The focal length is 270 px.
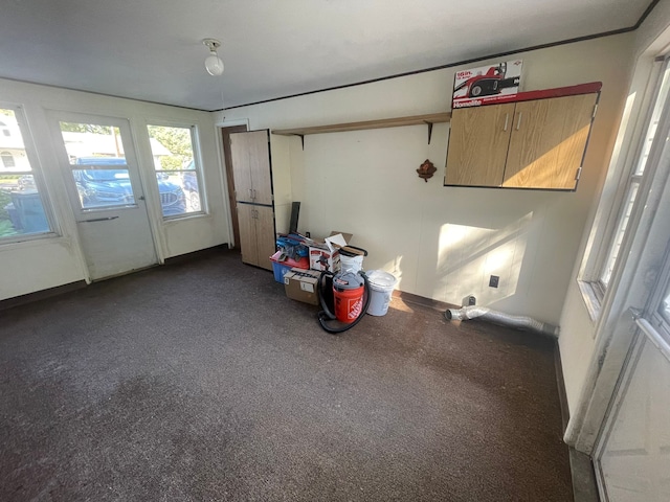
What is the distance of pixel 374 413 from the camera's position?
1.75m

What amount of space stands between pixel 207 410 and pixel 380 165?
8.94ft

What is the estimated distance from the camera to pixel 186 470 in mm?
1420

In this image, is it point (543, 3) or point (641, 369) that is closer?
point (641, 369)

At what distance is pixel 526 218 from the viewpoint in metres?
2.36

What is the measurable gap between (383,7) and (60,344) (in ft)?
12.1

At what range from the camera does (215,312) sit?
2947 millimetres

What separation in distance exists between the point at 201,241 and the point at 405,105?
3.96 m

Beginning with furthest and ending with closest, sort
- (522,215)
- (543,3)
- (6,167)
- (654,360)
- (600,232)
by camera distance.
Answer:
(6,167) > (522,215) > (600,232) > (543,3) > (654,360)

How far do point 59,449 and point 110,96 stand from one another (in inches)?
155

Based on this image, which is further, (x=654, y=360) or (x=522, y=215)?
(x=522, y=215)

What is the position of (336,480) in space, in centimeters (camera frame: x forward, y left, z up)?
(137, -1, -117)

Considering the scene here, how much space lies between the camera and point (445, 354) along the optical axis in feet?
7.50

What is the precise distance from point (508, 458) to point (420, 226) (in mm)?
2013

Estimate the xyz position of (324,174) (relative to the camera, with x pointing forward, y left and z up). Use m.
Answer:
(3.51, 0.14, 1.01)

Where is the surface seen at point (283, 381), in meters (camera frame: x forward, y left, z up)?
(2.01, 0.39, -0.97)

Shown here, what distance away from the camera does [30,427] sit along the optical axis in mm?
1653

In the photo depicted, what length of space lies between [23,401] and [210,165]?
12.4 ft

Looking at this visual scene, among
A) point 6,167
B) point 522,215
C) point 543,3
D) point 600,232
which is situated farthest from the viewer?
point 6,167

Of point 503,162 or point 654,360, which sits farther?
point 503,162

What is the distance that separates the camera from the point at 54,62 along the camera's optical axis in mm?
2326

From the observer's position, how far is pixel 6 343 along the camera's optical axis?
2.45 metres

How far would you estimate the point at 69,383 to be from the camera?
1.99 m
